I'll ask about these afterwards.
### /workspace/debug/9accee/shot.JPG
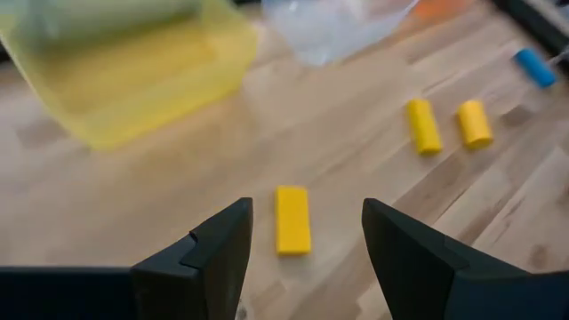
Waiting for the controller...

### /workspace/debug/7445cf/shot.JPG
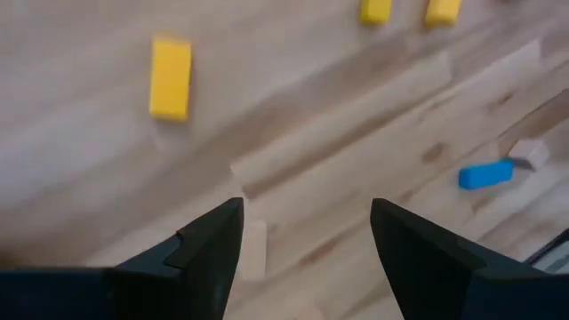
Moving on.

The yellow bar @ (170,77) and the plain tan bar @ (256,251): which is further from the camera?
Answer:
The plain tan bar.
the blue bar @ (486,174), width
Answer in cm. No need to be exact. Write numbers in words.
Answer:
Three centimetres.
